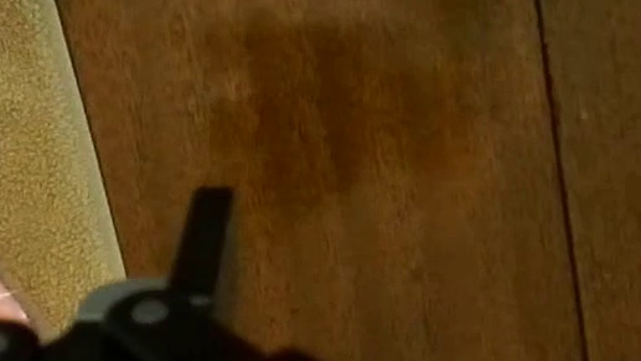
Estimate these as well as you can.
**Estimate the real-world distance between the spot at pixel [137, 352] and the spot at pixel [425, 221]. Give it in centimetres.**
~25.4 cm

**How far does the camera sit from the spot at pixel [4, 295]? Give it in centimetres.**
~33.3 cm

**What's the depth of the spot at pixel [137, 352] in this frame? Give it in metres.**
~0.110 m

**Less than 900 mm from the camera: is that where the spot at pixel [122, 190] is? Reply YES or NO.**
YES

